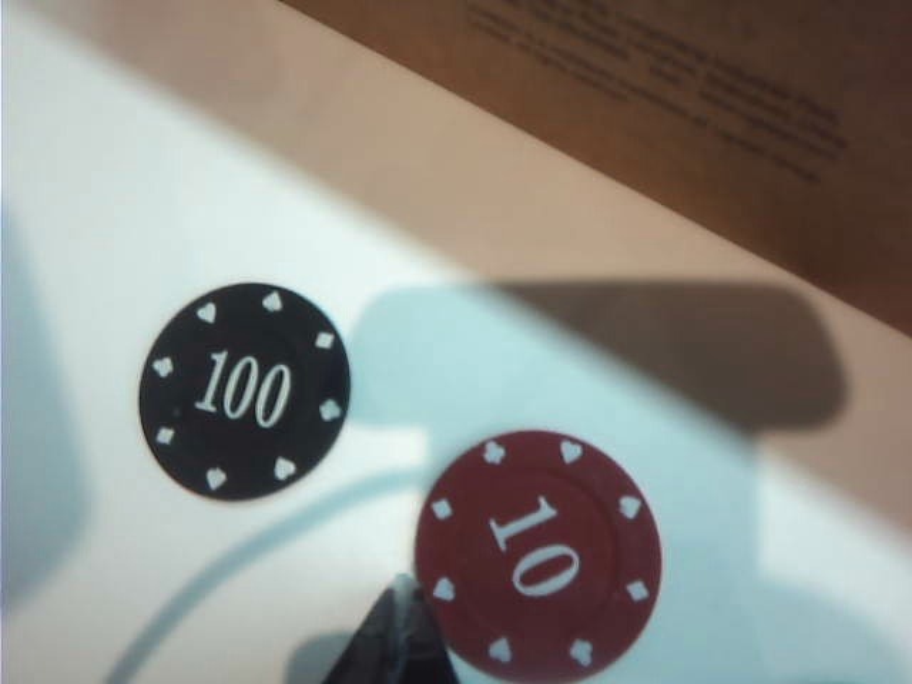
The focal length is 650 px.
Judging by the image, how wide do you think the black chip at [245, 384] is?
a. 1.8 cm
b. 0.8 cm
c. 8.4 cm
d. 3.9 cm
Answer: d
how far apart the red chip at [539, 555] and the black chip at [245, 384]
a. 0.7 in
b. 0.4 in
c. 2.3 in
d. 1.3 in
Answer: c
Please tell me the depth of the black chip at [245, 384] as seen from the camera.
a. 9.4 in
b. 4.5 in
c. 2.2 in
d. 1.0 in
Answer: b
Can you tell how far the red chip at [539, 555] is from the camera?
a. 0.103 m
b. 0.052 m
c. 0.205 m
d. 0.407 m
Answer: a
